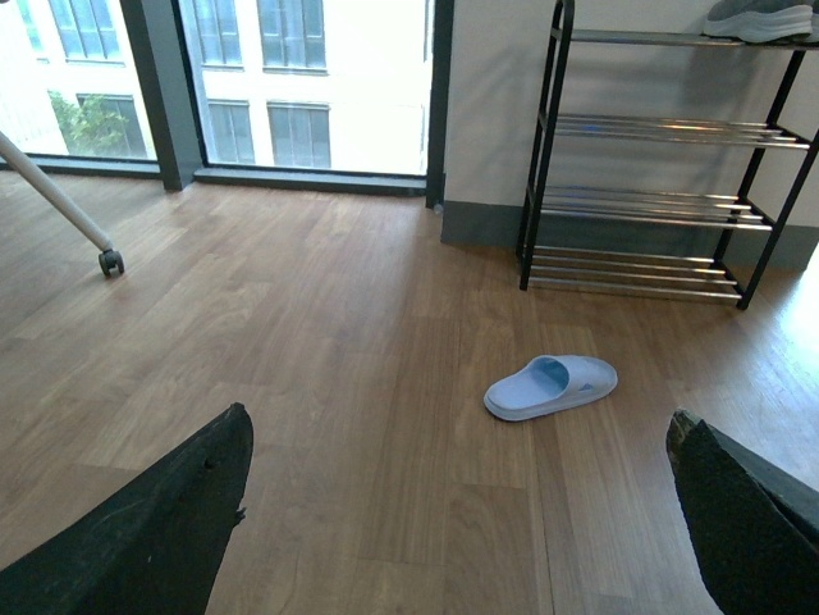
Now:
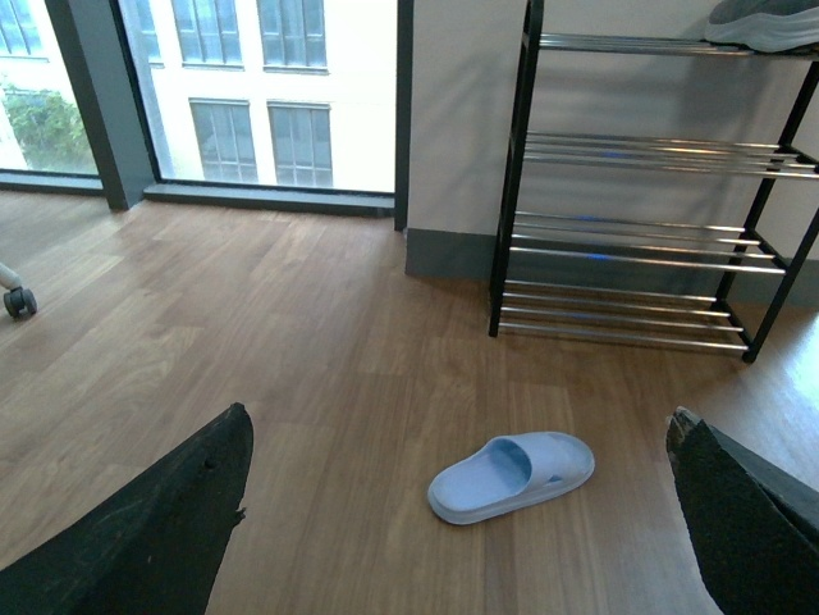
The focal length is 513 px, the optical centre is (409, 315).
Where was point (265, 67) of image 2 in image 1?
[265, 68]
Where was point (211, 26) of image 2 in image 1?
[211, 27]
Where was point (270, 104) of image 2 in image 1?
[270, 104]
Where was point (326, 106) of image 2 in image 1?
[326, 107]
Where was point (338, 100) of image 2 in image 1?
[337, 101]
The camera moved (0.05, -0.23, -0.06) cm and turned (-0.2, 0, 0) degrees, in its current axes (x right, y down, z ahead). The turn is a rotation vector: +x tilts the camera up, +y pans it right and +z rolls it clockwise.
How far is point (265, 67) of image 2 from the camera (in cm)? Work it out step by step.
Same point in image 1: (265, 68)
Lens distortion: small
Without the rotation = (265, 68) rotated by (0.2, 0, 0) degrees = (265, 66)
Parallax in y = 66 - 67 = -1 px, too small to triangulate
Estimated depth: about 156.9 cm
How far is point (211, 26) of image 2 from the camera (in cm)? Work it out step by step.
Same point in image 1: (211, 27)
Lens distortion: small
Without the rotation = (211, 27) rotated by (0.2, 0, 0) degrees = (211, 25)
Parallax in y = 25 - 26 = -1 px, too small to triangulate
Estimated depth: about 154.3 cm
